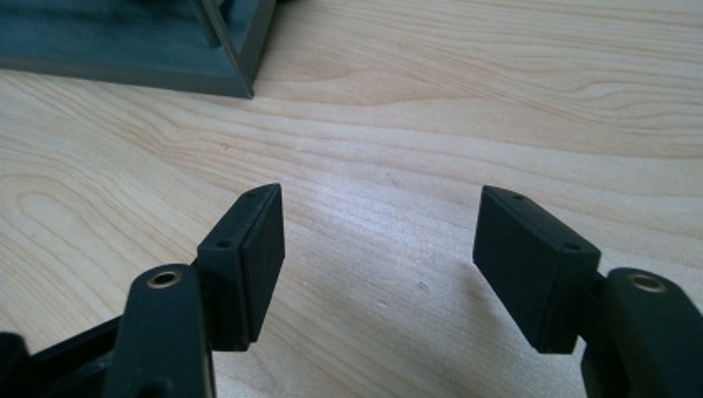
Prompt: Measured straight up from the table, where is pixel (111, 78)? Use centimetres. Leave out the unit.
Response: 0.0

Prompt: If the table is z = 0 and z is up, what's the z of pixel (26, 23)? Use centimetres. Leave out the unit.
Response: 1.6

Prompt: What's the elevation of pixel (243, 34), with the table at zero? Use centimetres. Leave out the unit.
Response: 2.1

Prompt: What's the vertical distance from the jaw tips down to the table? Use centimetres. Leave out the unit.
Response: 2.0

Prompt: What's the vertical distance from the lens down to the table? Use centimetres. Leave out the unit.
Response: 12.1

